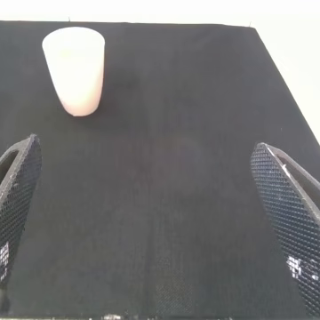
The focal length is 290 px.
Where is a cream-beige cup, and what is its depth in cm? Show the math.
Position in the image: (75, 68)
Endpoints: (73, 27), (73, 115)
Apparent size = 115 − 27 = 88 px
Actual size ≈ 12.7 cm
Distance = focal length × actual size ÷ apparent size = 290 × 12.7 ÷ 88 = 41.9 cm
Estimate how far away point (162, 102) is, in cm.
47.3
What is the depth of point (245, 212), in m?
0.352
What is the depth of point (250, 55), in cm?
53.9
